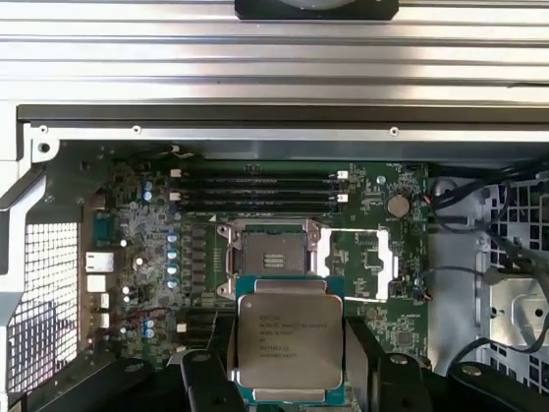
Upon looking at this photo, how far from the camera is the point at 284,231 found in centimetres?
35.7

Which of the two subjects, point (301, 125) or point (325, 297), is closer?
point (325, 297)

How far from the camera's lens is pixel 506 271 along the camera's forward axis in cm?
29.7

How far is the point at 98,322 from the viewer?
13.07 inches

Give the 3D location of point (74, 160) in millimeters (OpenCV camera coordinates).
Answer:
(-130, -29, 247)

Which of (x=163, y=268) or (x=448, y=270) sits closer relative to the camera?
(x=163, y=268)

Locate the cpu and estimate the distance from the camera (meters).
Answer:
(289, 343), 0.157 meters

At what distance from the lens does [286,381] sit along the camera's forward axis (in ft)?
0.513

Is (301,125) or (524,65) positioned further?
(524,65)

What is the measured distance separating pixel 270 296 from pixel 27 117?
0.531ft

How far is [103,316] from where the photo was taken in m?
0.333

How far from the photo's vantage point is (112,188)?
352 mm

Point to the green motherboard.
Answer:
(152, 267)

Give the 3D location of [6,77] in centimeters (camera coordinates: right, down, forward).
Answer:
(-26.2, -12.6, 36.8)

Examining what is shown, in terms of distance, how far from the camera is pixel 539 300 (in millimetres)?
286

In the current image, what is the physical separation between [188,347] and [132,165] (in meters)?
0.172

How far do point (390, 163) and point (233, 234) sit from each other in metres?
0.160

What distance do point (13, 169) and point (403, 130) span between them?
0.699ft

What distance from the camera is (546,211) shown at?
12.00 inches
